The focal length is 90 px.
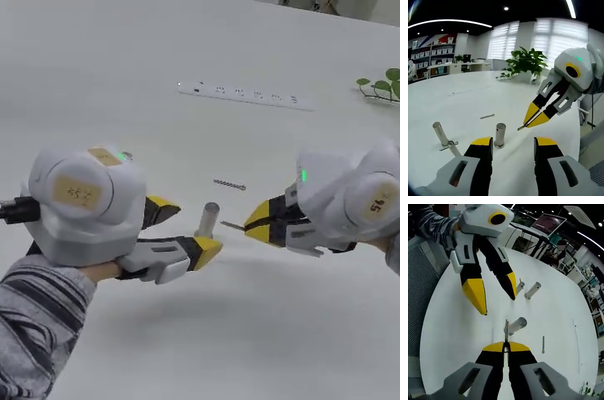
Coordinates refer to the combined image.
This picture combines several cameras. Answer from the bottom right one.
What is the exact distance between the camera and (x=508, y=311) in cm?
23.0

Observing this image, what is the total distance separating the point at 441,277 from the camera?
0.741 ft

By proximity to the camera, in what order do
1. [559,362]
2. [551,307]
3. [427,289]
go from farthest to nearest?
[551,307]
[559,362]
[427,289]

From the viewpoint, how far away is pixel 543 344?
0.691ft

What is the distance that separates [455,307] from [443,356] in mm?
119

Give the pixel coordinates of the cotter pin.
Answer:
(506,331)

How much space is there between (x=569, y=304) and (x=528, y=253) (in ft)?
6.014

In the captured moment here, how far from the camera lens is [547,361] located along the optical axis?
18.6cm

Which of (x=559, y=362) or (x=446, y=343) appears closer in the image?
(x=446, y=343)

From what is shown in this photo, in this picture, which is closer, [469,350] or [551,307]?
[469,350]

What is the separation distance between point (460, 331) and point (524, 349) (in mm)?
138

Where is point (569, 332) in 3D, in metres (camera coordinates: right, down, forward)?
(0.278, 0.127, 0.284)

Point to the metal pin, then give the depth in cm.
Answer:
(517,324), 15.0 cm

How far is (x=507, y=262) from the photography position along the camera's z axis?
0.471 ft

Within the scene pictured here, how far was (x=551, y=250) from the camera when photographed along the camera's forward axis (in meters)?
1.717

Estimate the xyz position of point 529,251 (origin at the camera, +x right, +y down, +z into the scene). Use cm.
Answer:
(56.8, -119.3, 174.8)

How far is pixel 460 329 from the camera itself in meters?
0.161

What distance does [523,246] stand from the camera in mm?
2056

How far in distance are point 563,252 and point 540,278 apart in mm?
2094
